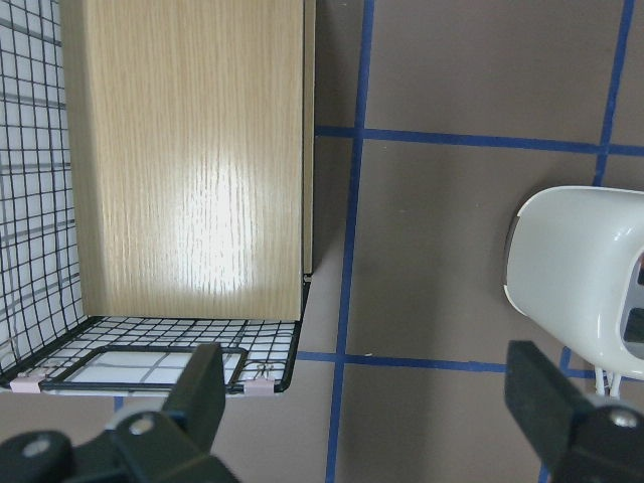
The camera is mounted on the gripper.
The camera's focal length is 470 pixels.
Question: How far from the camera would you say the point at 350,96 is?
Answer: Seen from the camera, the point at 350,96 lies at a depth of 45.5 centimetres.

Question: Estimate the real-world distance between the point at 22,208 and the point at 334,165.
Answer: A straight line from the point at 22,208 to the point at 334,165 would be 27.0 centimetres long.

Question: How far away does the point at 338,112 sit from the point where this was shot?
Answer: The point at 338,112 appears at a camera distance of 45.6 centimetres.

